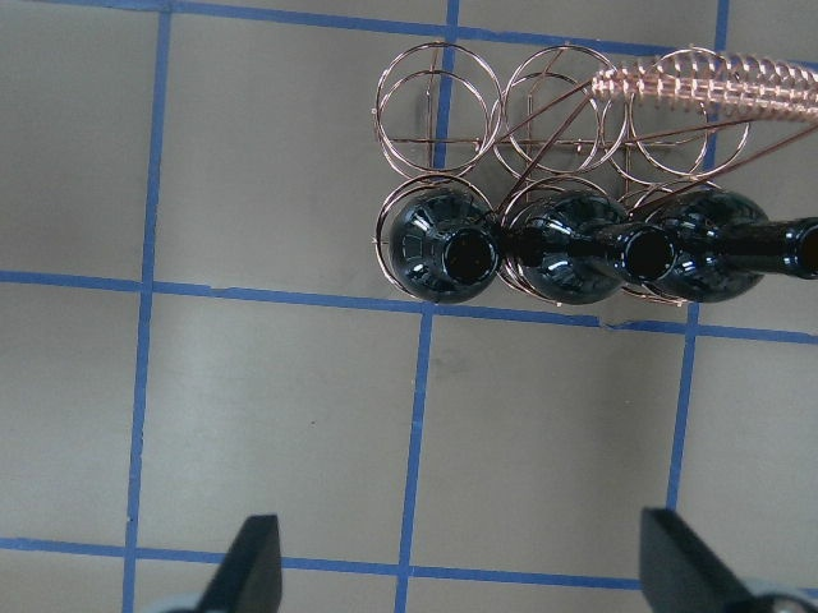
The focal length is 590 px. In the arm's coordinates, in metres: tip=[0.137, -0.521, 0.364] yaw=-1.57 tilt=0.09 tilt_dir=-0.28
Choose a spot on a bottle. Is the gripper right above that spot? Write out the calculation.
Bottle: pixel (575, 245)
Where the gripper would land: (416, 370)
Offset right in the image: about 0.084 m
Offset up in the image: about 0.091 m
Image right, in the arm's axes = (cos(yaw), sin(yaw)) = (cos(-1.57), sin(-1.57)) = (0.001, -1.000)
Image up, in the arm's axes = (-sin(yaw), cos(yaw)) = (1.000, 0.001)
Move = offset right * image right + offset up * image up = 0.084 * (0.001, -1.000) + 0.091 * (1.000, 0.001) = (0.091, -0.084) m
New position = tip + move = (0.137, -0.521) + (0.091, -0.084) = (0.228, -0.605) m
Distance to move = sqrt(0.091^2 + (-0.084)^2) = 0.124 m
Lined up (within 0.02 m)? 0.124 >= 0.02, so no
